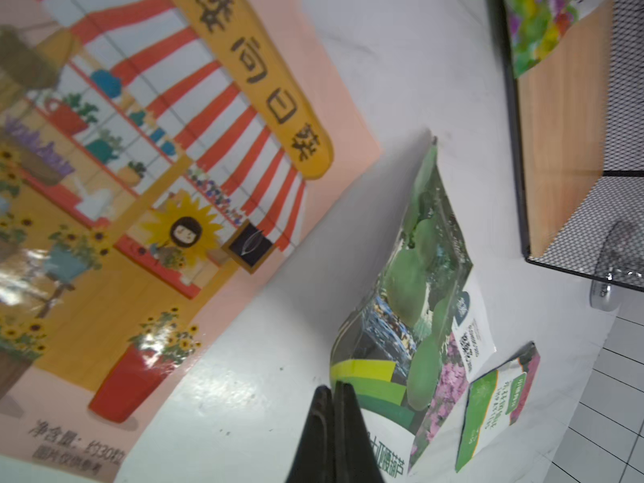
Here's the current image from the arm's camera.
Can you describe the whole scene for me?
Several colourful packets, which look like seed packets, lie on a pale surface. The packet on the left has a drawing of a shop with a red and white striped awning and potted flowers, and a green packet with plant pictures lies near the middle. Dark gripper fingers reach in from the bottom, and part of a wooden and black mesh object is at the upper right.

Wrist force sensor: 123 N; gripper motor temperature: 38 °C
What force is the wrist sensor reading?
The wrist force sensor reads 123 N.

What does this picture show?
It shows a robot gripper's dark fingers near some colourful printed packets on a pale surface, beside a wood and black mesh object.

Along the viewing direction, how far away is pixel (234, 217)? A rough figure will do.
Roughly 11 cm

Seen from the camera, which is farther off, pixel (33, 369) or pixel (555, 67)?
Pixel (555, 67)

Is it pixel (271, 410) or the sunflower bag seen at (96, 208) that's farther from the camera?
Pixel (271, 410)

